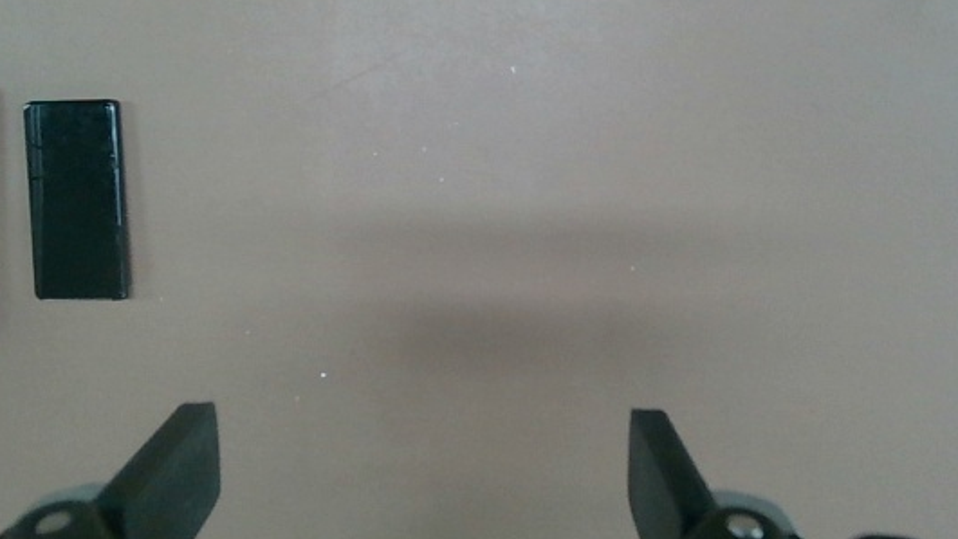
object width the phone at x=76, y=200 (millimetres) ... 75
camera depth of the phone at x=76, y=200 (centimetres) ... 54.6
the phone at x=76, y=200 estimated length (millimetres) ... 157
